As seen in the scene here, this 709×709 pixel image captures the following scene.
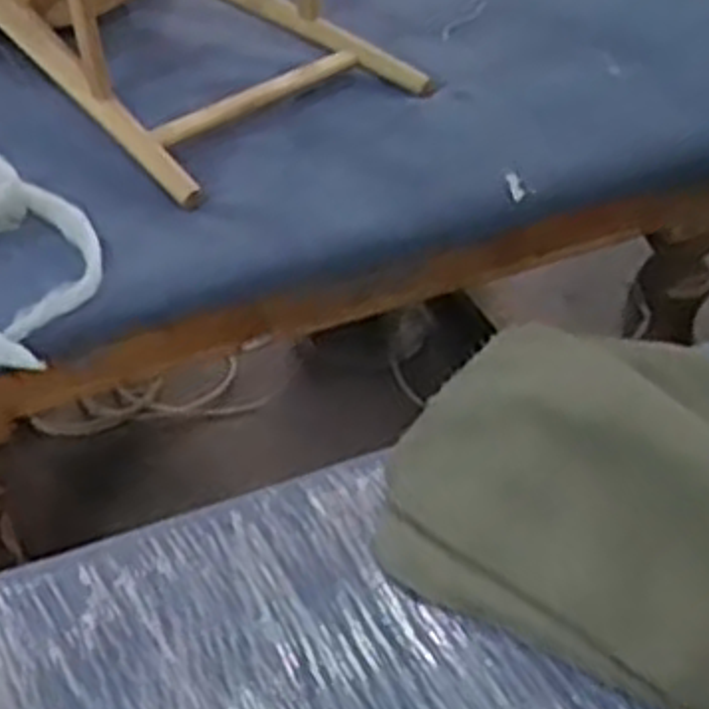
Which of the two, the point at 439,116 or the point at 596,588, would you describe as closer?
the point at 596,588

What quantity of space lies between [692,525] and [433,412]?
271 mm

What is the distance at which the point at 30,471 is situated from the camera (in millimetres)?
2198

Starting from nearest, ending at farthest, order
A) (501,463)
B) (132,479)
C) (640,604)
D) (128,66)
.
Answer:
(640,604) → (501,463) → (128,66) → (132,479)

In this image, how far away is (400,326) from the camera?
2.294 m

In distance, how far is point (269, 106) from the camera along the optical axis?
1.530m

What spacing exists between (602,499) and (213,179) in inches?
25.12

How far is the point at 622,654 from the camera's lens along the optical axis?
3.315ft

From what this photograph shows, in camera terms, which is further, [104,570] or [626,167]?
[626,167]

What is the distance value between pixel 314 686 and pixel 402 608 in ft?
0.366

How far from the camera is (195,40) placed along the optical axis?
183.8cm

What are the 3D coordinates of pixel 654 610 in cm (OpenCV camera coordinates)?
(25.8, 22.0, 101.8)

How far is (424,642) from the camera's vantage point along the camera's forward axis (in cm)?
105.0

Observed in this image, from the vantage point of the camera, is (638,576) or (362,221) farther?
(362,221)

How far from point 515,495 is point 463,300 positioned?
4.028 ft

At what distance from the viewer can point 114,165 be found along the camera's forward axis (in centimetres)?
145.0

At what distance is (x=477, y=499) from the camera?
1.120 meters

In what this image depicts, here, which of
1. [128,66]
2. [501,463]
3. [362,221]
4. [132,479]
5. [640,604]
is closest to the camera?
[640,604]

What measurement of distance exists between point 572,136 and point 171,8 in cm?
70.6

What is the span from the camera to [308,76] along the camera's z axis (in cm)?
157.3

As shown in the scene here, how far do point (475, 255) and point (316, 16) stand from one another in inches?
17.94

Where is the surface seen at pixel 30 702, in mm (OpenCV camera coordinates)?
(-267, 286, 1023)

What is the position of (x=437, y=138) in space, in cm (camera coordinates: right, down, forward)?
(10.8, -28.1, 150.7)
